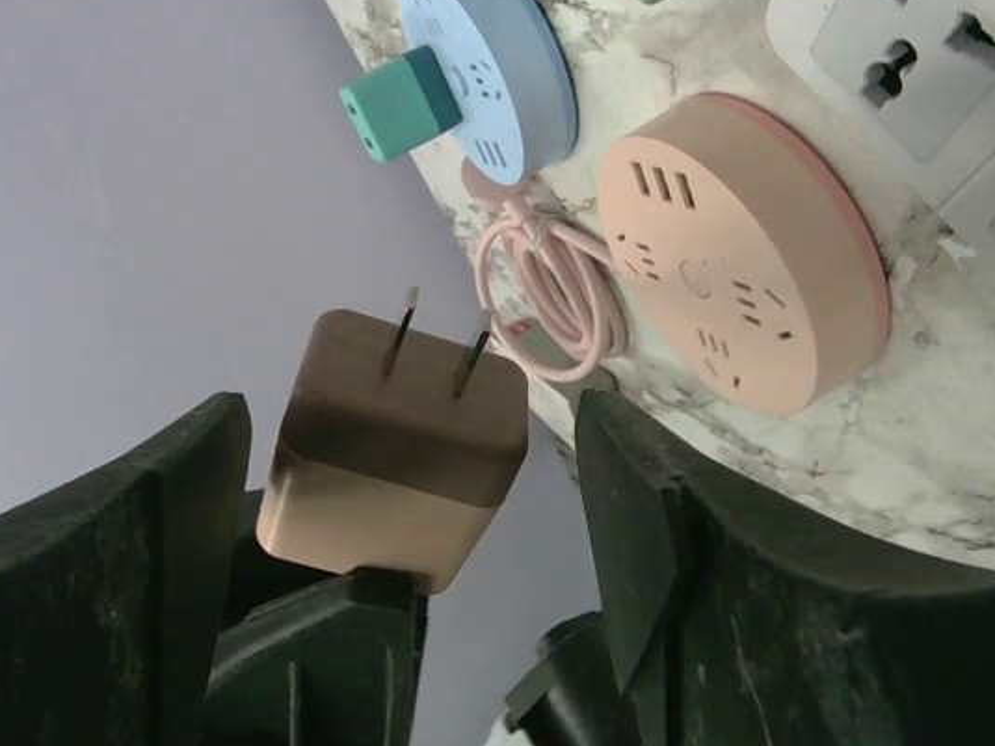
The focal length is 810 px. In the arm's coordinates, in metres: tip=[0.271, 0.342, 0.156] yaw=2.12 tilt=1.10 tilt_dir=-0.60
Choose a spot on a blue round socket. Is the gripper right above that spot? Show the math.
Blue round socket: at (486, 41)
Where the gripper would land: (489, 364)
Error right in the picture: about -0.139 m
Error up in the picture: about -0.126 m, ignoring height (the point only appears above the landing spot because of the viewpoint)
Picture right, in the arm's axes = (cos(yaw), sin(yaw)) = (cos(2.12), sin(2.12)) = (-0.522, 0.853)
Picture up, in the arm's axes = (-sin(yaw), cos(yaw)) = (-0.853, -0.522)
Move = error right * picture right + error up * picture up = -0.139 * (-0.522, 0.853) + (-0.126) * (-0.853, -0.522) = (0.180, -0.053) m
Target = tip + move = (0.271, 0.342) + (0.180, -0.053) = (0.451, 0.289) m
Distance to move = sqrt(0.180^2 + (-0.053)^2) = 0.188 m
Lined up (within 0.02 m)? 0.188 >= 0.02, so no
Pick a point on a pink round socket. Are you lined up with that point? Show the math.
Pink round socket: at (742, 250)
Where the gripper would land: (489, 364)
Error right in the picture: about -0.007 m, ignoring height (the point only appears right of the landing spot because of the viewpoint)
Error up in the picture: about -0.071 m, ignoring height (the point only appears above the landing spot because of the viewpoint)
Picture right, in the arm's axes = (cos(yaw), sin(yaw)) = (cos(2.12), sin(2.12)) = (-0.522, 0.853)
Picture up, in the arm's axes = (-sin(yaw), cos(yaw)) = (-0.853, -0.522)
Move = error right * picture right + error up * picture up = -0.007 * (-0.522, 0.853) + (-0.071) * (-0.853, -0.522) = (0.064, 0.031) m
Target = tip + move = (0.271, 0.342) + (0.064, 0.031) = (0.335, 0.373) m
Distance to move = sqrt(0.064^2 + 0.031^2) = 0.071 m
Lined up (within 0.02 m)? 0.071 >= 0.02, so no
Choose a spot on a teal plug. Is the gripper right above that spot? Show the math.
Teal plug: at (398, 103)
Where the gripper would land: (489, 364)
Error right in the picture: about -0.167 m
Error up in the picture: about -0.186 m, ignoring height (the point only appears above the landing spot because of the viewpoint)
Picture right, in the arm's axes = (cos(yaw), sin(yaw)) = (cos(2.12), sin(2.12)) = (-0.522, 0.853)
Picture up, in the arm's axes = (-sin(yaw), cos(yaw)) = (-0.853, -0.522)
Move = error right * picture right + error up * picture up = -0.167 * (-0.522, 0.853) + (-0.186) * (-0.853, -0.522) = (0.246, -0.045) m
Target = tip + move = (0.271, 0.342) + (0.246, -0.045) = (0.517, 0.297) m
Distance to move = sqrt(0.246^2 + (-0.045)^2) = 0.250 m
Lined up (within 0.02 m)? 0.250 >= 0.02, so no
